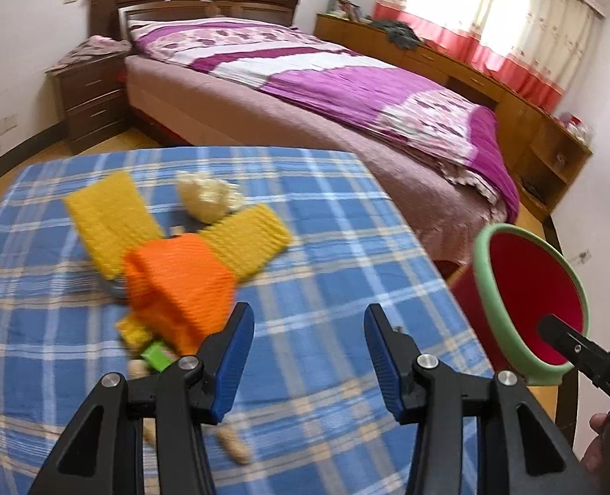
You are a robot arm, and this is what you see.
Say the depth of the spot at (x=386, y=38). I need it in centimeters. ~229.8cm.
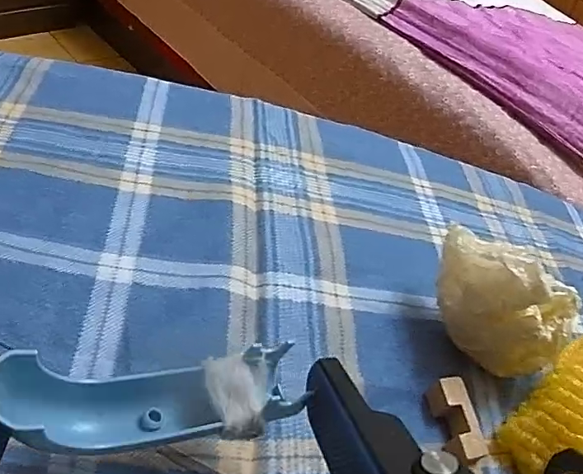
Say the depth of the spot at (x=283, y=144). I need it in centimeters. ~26.2cm.
